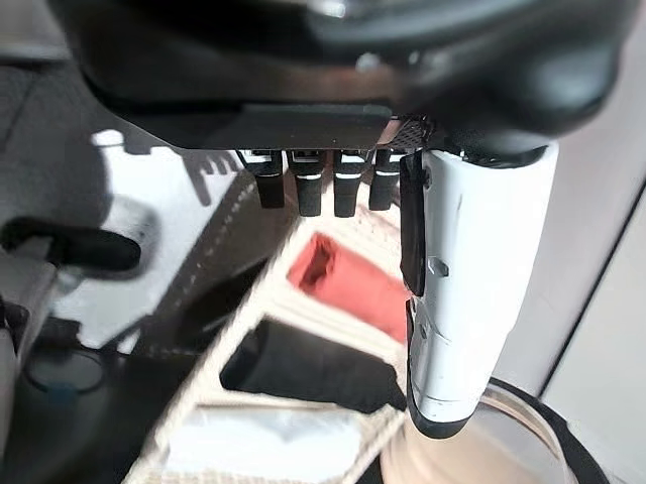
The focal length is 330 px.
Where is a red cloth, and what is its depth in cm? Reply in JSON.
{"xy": [328, 271], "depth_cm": 32.9}
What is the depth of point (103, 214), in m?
0.543
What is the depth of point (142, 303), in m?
0.605
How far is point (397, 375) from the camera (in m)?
0.500
